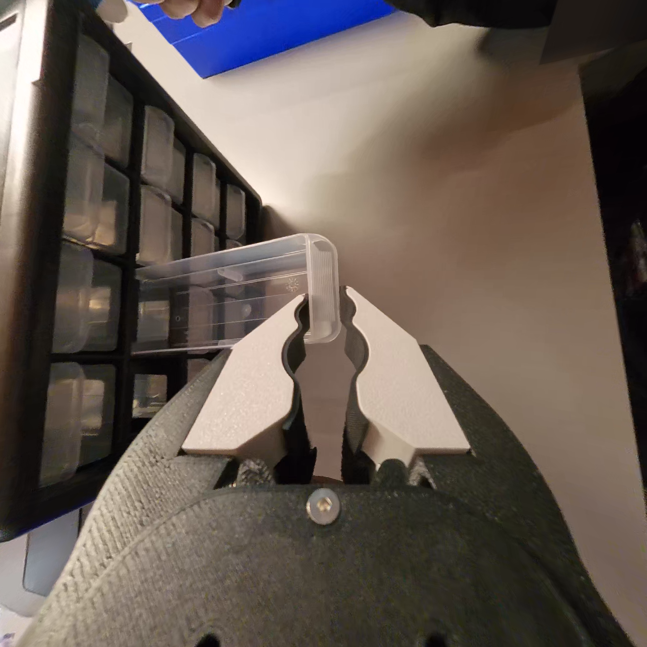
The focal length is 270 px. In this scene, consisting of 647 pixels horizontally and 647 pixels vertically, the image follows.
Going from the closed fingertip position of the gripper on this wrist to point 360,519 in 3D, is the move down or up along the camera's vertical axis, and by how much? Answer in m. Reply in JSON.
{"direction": "down", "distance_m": 0.051}

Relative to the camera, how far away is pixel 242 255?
161 millimetres

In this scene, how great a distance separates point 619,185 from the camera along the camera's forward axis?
1.005 ft

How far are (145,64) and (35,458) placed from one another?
0.578 meters

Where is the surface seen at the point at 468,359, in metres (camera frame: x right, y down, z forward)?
(0.136, 0.033, 0.255)

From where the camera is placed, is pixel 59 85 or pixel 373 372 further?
pixel 59 85

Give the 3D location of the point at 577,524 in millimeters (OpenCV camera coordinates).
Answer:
(205, 162, 219)

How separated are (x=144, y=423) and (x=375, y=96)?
392 millimetres

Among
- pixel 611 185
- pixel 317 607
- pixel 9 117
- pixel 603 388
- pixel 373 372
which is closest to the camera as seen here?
pixel 317 607

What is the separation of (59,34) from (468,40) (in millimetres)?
358

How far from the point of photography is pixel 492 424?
0.227 ft

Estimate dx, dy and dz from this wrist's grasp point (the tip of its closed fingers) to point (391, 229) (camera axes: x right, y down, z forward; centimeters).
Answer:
(7.2, -8.4, 13.6)

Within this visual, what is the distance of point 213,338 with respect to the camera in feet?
0.650

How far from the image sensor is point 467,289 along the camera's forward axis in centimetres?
26.1

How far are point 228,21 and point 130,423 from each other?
44.0 cm

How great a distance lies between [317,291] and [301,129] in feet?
0.987

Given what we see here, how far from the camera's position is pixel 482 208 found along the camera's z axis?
266 mm

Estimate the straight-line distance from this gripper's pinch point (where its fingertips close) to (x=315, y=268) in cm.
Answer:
2.1

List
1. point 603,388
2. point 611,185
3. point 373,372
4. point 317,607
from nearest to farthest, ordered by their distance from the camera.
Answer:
point 317,607, point 373,372, point 603,388, point 611,185

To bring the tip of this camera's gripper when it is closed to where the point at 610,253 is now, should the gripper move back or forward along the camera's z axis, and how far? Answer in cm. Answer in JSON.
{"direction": "forward", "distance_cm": 16.6}

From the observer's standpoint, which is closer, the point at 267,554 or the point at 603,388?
the point at 267,554

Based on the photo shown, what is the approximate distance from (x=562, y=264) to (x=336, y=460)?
0.918 feet

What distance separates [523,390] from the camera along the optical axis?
24.0 cm

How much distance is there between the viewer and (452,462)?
6.1 cm

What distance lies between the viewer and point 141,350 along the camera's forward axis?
17.6cm

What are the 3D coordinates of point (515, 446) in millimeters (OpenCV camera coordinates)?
(45, 29, 64)

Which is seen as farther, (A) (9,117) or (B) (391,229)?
(B) (391,229)
